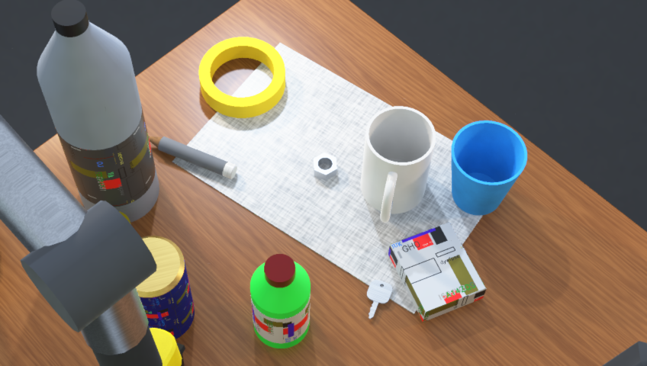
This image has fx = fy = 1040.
Depth-wise, of the cup @ column 486, row 162 and point column 41, row 134, the nearer is the cup @ column 486, row 162.
Point column 136, row 147 appears at a camera distance of 105.6cm.
The distance of the key @ column 378, row 294 from the bottle @ column 281, row 302 is about 15.1cm.
The range from the camera to the bottle @ column 281, row 302 is 100.1cm.
The distance from point column 136, row 147 to the cup @ column 486, row 162 is 39.4cm.
The distance between the camera and the key @ column 378, row 294 comes out to 111.4cm.
From the lens, point column 472, row 268 is about 110.7cm away.
Point column 625, row 263 has a depth from the camera of 114.6cm.
